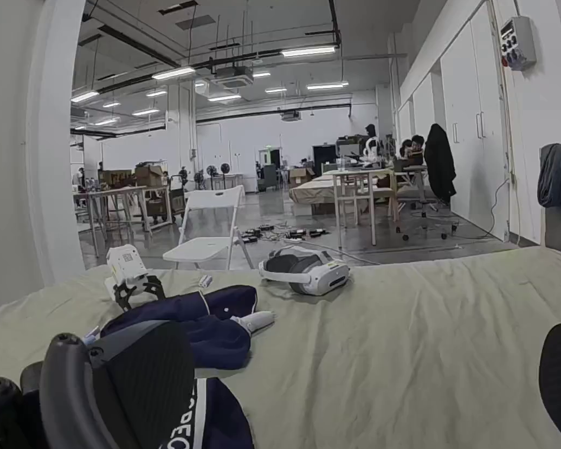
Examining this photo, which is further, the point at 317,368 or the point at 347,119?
the point at 347,119

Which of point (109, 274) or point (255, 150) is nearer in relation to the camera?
point (109, 274)

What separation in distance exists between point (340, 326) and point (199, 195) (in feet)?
5.393

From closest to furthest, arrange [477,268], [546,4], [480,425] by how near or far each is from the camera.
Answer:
[480,425]
[477,268]
[546,4]

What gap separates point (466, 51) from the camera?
8.534ft

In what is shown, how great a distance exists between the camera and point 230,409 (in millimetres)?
405

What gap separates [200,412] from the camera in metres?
0.355

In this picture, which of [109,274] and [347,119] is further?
[347,119]

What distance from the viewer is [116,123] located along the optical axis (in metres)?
6.752

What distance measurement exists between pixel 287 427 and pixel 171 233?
4.868 meters

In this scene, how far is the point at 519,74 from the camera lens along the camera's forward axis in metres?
1.658

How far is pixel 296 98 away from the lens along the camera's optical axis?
587.3 centimetres

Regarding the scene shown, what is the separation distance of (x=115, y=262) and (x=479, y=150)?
3.319 metres

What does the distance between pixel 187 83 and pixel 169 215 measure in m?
2.862

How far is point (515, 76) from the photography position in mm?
1736

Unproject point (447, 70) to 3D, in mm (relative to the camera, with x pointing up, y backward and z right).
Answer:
(2098, -3391, 2207)

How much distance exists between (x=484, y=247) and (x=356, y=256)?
1.190 metres

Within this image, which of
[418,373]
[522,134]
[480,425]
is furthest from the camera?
[522,134]

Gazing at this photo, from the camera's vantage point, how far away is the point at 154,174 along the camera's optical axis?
16.826 ft

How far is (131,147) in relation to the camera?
6.621m

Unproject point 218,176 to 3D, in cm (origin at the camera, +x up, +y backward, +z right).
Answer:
(96.6, -645.1, -133.2)

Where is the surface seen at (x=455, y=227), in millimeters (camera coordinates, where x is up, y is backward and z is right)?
(-75, -3056, 1918)

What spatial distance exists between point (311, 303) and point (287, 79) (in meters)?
5.921
